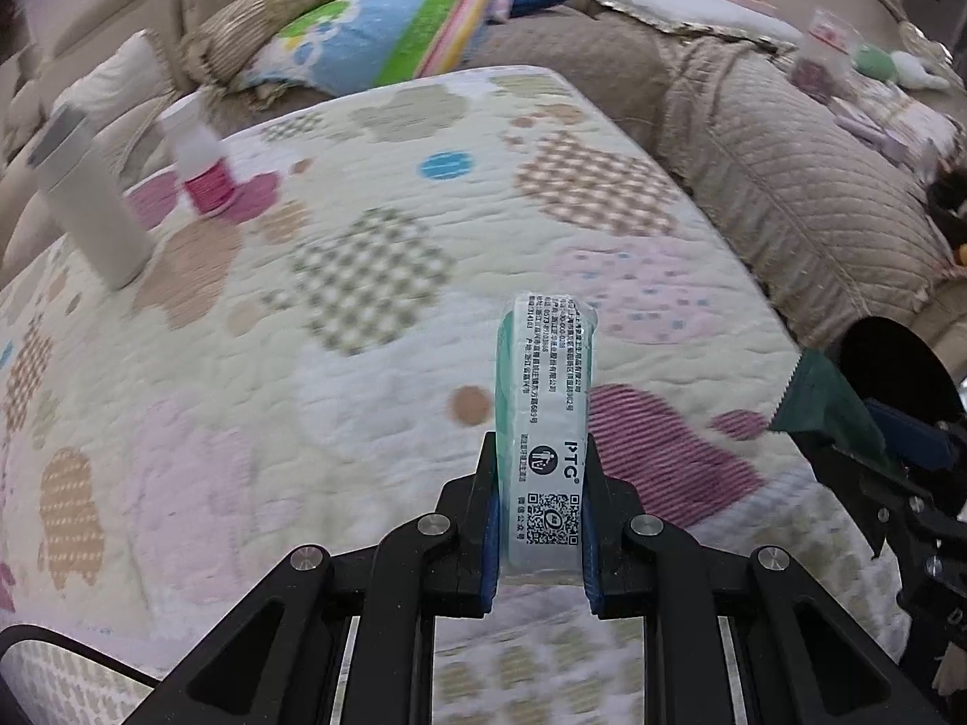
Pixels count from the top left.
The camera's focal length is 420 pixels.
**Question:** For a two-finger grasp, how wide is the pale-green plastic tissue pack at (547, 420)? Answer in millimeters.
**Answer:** Approximately 21 millimeters.

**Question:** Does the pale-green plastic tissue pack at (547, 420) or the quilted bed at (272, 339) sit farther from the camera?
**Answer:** The quilted bed.

